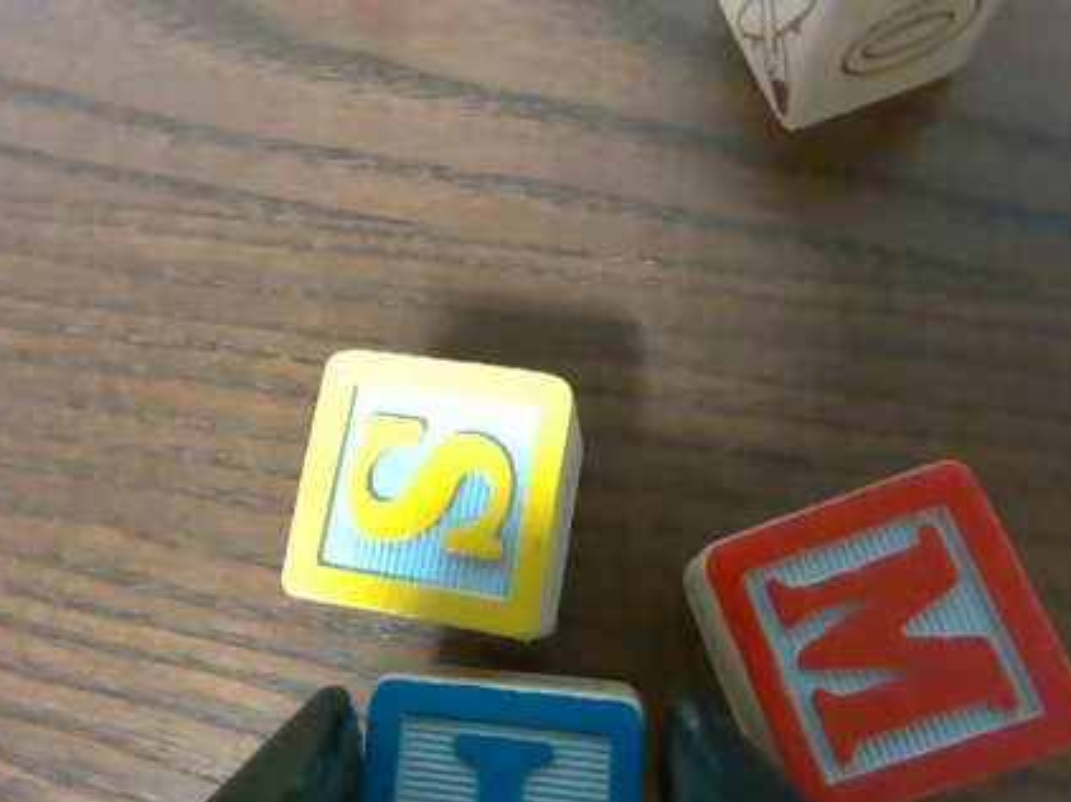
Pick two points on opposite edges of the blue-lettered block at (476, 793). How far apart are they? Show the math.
Real size ~ 2.9 cm
Edges: (367, 790), (641, 799)
Size in pixels = sqrt((641 - 367)**2 + (799 - 790)**2) = 274 px
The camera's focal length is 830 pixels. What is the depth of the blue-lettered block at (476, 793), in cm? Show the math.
Distance from the camera = focal length * real size / size in pixels = 830 * 2.9 / 274 = 8.8 cm
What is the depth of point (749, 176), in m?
0.130
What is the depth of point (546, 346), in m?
0.128
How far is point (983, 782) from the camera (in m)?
0.107
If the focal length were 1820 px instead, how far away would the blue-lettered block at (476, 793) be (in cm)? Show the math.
Distance from the camera = focal length * real size / size in pixels = 1820 * 2.9 / 274 = 19.3 cm
